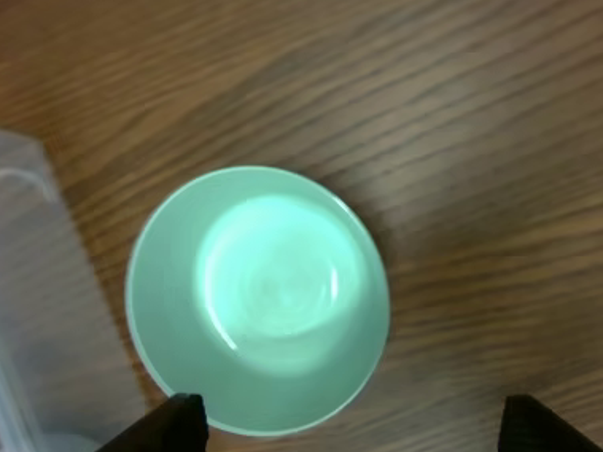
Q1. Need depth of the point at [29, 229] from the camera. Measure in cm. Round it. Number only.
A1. 26

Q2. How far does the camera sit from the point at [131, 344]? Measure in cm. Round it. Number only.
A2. 30

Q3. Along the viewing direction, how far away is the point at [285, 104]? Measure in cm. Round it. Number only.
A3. 27

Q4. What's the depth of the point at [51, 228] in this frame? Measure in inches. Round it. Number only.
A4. 11

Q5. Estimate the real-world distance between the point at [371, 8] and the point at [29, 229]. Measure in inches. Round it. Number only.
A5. 8

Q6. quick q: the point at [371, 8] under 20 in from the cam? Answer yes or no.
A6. Yes

